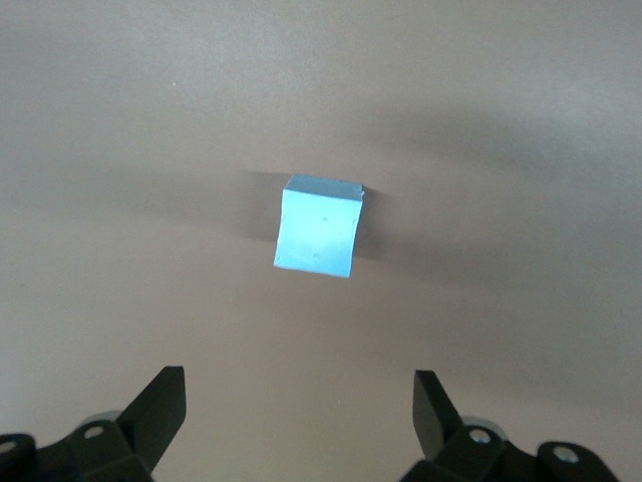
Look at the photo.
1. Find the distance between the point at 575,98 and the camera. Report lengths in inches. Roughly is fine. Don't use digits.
Twelve inches
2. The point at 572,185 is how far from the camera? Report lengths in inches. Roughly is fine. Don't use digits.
Twelve inches
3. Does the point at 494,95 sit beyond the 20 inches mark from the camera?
No
